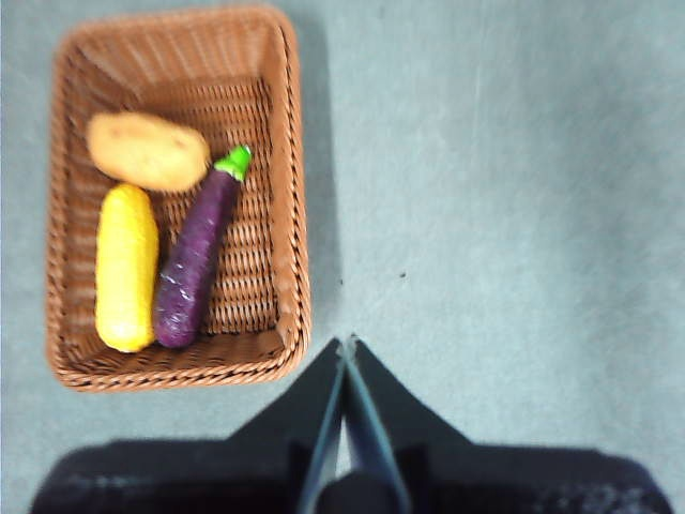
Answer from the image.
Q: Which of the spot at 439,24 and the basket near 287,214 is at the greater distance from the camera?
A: The spot at 439,24
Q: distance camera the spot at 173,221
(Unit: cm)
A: 41.0 cm
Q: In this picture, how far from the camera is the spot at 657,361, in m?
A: 0.391 m
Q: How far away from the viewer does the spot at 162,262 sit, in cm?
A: 40.1 cm
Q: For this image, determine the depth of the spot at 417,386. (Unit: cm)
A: 39.5 cm
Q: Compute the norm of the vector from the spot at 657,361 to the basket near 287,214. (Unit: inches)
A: 12.5 in
